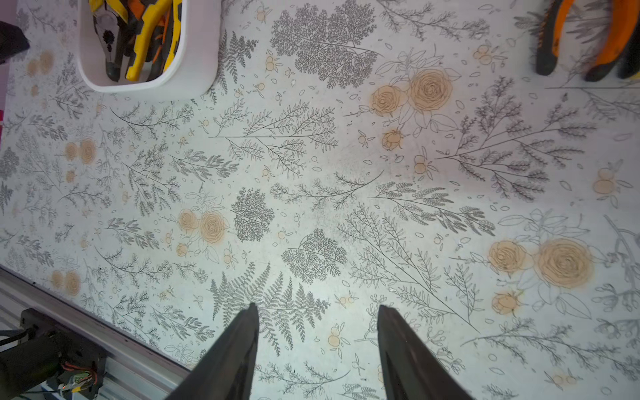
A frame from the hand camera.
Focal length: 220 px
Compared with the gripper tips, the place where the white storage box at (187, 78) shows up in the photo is higher.
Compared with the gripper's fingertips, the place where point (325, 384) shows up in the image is lower.
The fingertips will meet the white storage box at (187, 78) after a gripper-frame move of 15.0 cm left, 8.6 cm up and 22.5 cm forward.
